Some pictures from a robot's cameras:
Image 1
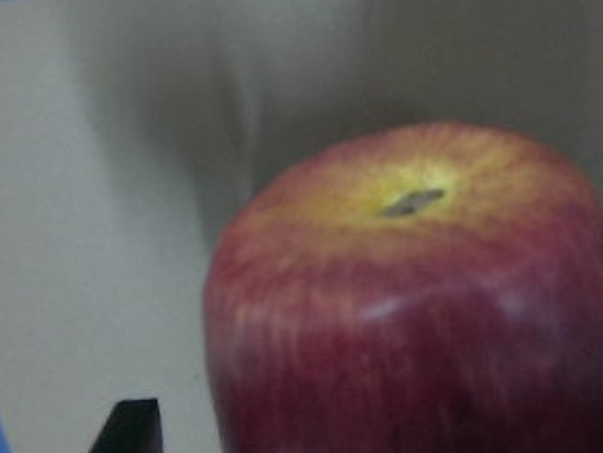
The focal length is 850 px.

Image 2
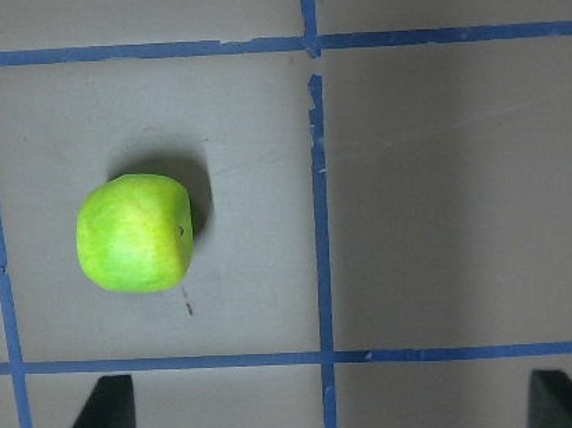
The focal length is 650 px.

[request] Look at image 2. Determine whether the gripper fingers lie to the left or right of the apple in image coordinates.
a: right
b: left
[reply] a
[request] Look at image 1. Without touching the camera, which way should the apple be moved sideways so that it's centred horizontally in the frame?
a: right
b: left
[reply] b
